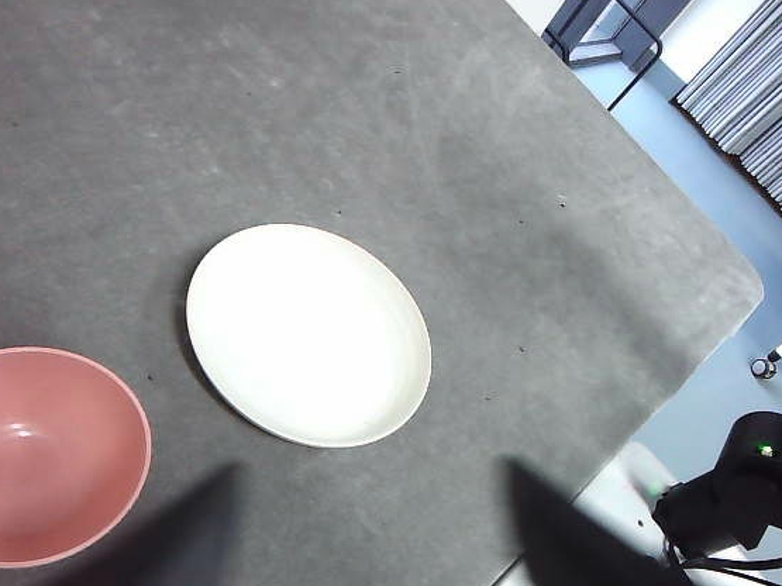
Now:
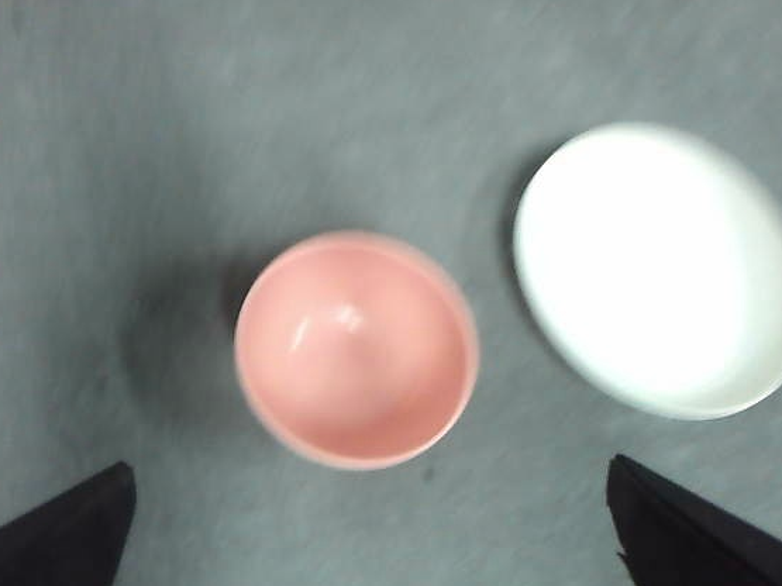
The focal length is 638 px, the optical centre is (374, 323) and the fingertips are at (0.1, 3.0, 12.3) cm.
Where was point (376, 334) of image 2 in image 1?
[54, 438]
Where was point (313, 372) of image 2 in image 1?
out of view
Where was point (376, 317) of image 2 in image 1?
[53, 422]
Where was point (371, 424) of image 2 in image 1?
[55, 525]
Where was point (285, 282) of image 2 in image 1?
out of view
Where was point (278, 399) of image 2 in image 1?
out of view
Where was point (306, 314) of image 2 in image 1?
out of view
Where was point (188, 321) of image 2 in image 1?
out of view
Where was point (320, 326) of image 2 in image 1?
out of view
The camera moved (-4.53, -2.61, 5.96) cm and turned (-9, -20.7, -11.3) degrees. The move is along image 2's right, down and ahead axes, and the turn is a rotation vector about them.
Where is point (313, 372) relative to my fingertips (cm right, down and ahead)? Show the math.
Match in image 1: out of view, so can't triangulate
Depth: about 35.6 cm
Right of the camera = (x - centre x) * depth / focal length = (313 - 374) * 35.6 / 638 = -3.4 cm
Down from the camera = (y - centre y) * depth / focal length = (372 - 323) * 35.6 / 638 = 2.7 cm
From the fingertips = (right, down, depth) - fingertips = (-3.4, 2.7, 35.6) - (0.1, 3.0, 12.3) = (-3.5, -0.3, 23.3) cm
Between the fingers? no
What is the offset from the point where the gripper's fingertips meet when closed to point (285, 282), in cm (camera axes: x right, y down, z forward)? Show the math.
Match in image 1: out of view, so can't triangulate
Depth: about 33.2 cm
Right of the camera = (x - centre x) * depth / focal length = (285 - 374) * 33.2 / 638 = -4.6 cm
Down from the camera = (y - centre y) * depth / focal length = (282 - 323) * 33.2 / 638 = -2.1 cm
From the fingertips = (right, down, depth) - fingertips = (-4.6, -2.1, 33.2) - (0.1, 3.0, 12.3) = (-4.7, -5.1, 20.9) cm
Between the fingers? no
